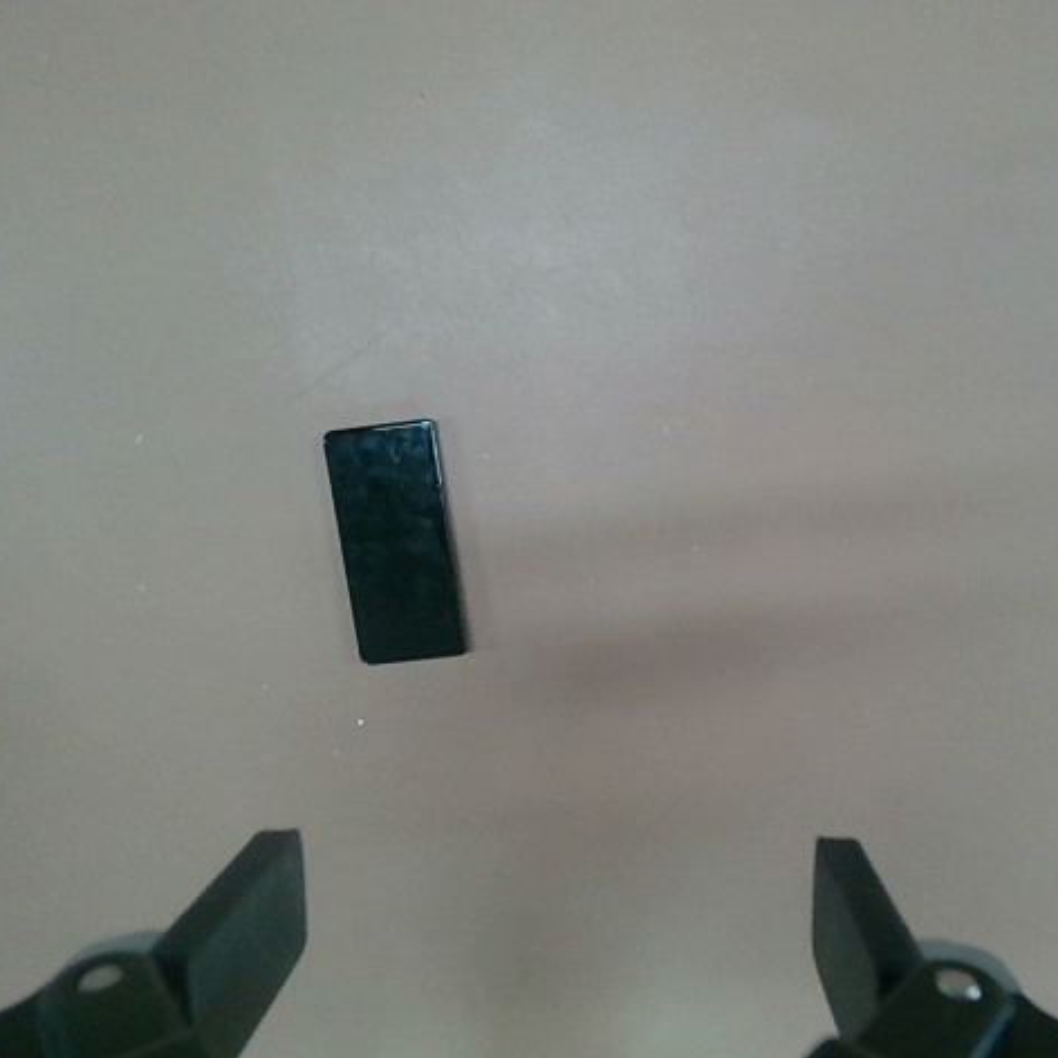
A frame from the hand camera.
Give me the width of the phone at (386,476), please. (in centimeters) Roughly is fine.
7 cm
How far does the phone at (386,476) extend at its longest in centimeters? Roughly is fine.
16 cm
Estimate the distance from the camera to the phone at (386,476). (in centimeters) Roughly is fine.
56 cm
